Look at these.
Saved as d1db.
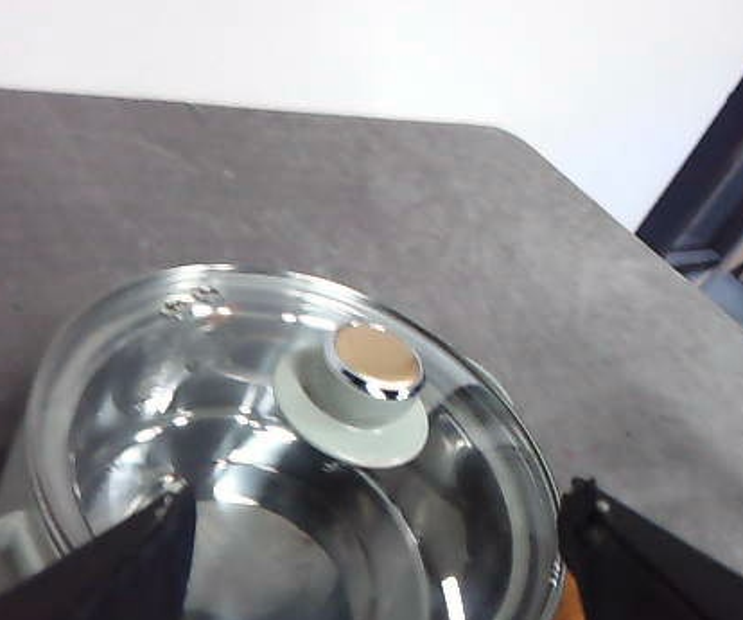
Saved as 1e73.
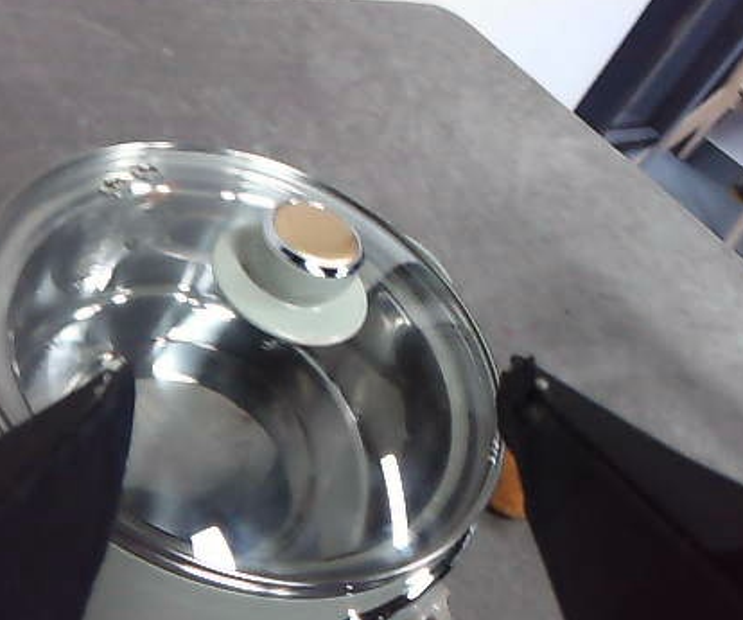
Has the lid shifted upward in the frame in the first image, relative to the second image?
no

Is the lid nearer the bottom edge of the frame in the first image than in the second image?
yes

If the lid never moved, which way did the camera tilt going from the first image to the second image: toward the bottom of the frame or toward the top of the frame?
toward the bottom of the frame

